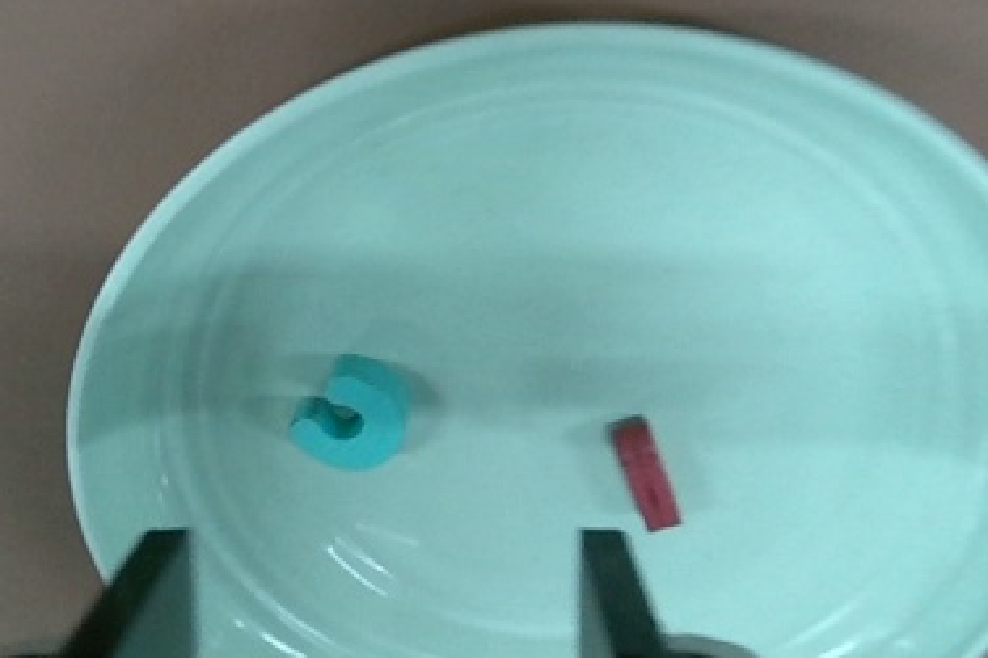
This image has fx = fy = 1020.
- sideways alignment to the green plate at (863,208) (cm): 8.7 to the right
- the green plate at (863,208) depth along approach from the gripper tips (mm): 28
